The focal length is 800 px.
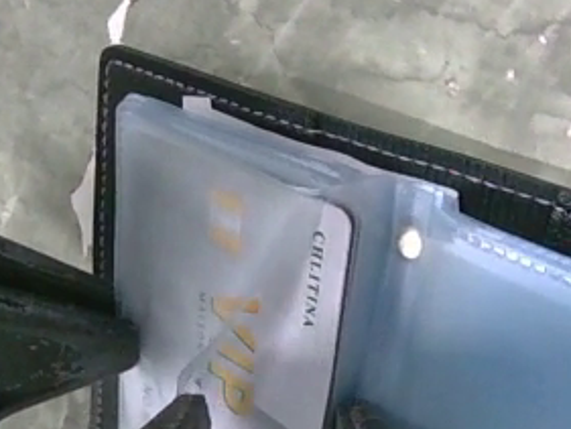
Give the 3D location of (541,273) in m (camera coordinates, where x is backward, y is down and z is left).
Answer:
(-0.114, 0.008, -0.037)

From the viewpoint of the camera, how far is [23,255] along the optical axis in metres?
0.16

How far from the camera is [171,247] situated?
15.6cm

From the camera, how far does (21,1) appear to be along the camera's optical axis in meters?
0.20

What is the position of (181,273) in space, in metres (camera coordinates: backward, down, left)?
(-0.154, 0.012, 0.020)

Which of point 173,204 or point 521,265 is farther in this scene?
point 173,204

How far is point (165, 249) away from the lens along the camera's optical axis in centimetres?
15.7

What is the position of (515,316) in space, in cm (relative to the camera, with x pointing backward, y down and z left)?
(-11.7, 1.5, -3.4)

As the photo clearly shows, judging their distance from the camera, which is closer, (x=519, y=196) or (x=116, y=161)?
(x=519, y=196)

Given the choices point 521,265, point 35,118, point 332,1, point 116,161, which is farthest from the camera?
point 35,118

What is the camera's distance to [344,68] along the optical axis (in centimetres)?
14.1

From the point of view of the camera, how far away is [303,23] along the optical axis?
0.478 ft

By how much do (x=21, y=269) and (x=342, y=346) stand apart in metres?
0.07

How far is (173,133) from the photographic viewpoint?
0.497 ft

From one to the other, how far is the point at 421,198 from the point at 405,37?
27mm

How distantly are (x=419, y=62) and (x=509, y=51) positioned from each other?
15 millimetres

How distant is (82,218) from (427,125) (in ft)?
0.32

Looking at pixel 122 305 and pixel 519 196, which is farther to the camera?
pixel 122 305

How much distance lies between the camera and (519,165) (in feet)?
0.41

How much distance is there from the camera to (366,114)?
0.458 ft

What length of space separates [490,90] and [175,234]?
0.211 feet

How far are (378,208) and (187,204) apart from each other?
3.9 cm

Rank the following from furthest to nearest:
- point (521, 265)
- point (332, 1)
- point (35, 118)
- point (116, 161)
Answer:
1. point (35, 118)
2. point (116, 161)
3. point (332, 1)
4. point (521, 265)
